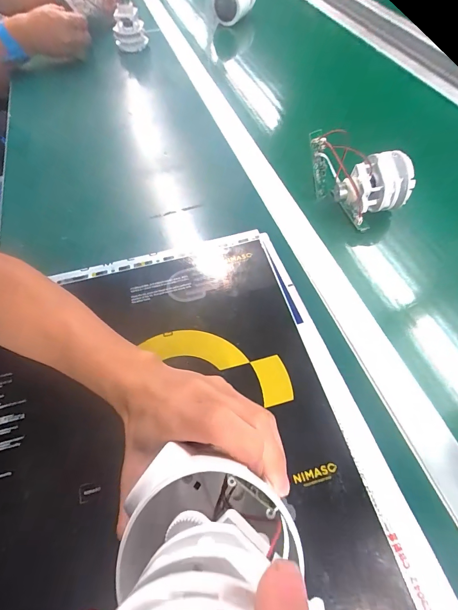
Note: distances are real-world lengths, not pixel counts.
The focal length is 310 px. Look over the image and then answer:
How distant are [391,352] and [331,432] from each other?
0.100 metres

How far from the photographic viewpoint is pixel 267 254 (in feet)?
1.187

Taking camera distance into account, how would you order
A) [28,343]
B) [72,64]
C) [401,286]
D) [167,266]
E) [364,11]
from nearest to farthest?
[28,343], [167,266], [364,11], [72,64], [401,286]

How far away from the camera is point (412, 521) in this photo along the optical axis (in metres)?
0.222

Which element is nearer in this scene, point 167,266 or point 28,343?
point 28,343

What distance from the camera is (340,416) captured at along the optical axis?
26.7 cm

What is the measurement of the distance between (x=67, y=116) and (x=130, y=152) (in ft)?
0.501

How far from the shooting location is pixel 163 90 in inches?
24.00

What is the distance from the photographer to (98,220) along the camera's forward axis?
0.867m

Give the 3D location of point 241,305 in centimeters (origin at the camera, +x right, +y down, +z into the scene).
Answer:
(1.4, 0.1, 33.6)

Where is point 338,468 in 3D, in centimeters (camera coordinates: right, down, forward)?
(8.8, 13.1, 24.6)

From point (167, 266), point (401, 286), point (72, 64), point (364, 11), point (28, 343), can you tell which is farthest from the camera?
point (401, 286)

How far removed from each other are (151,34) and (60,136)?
0.332 metres

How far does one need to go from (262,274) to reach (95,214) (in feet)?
2.267

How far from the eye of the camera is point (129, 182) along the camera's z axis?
31.07 inches

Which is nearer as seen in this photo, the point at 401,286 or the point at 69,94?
the point at 69,94

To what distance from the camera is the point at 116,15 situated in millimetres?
649

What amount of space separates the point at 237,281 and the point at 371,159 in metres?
0.214

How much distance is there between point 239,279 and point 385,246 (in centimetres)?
81.1

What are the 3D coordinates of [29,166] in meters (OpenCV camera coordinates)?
(-0.511, -0.354, 0.785)

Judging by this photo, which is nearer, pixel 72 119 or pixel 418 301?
pixel 72 119

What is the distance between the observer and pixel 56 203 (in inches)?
33.15

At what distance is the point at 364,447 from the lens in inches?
9.95
